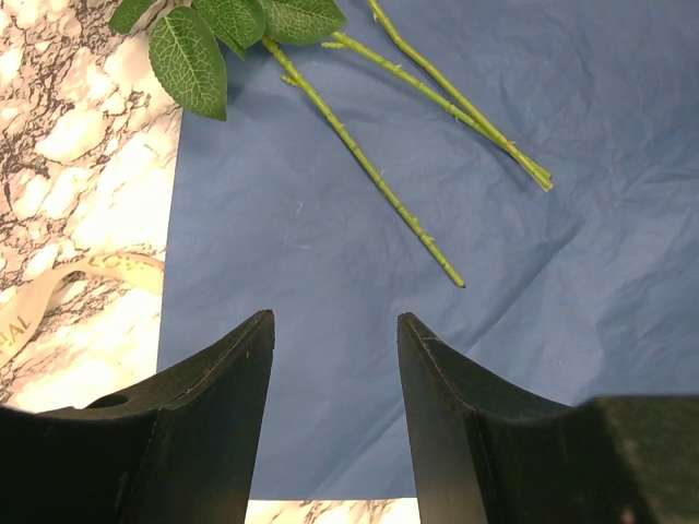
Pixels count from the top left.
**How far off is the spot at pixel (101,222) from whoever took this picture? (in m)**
The camera is 0.255 meters from the spot at pixel (101,222).

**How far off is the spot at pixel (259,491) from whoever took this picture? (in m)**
0.296 meters.

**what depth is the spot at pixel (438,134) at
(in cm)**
Approximately 29.6 centimeters.

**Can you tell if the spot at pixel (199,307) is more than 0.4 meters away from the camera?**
no

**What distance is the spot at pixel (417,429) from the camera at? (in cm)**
10.4 centimeters or so.

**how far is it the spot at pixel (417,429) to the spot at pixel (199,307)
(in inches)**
About 8.0 inches.

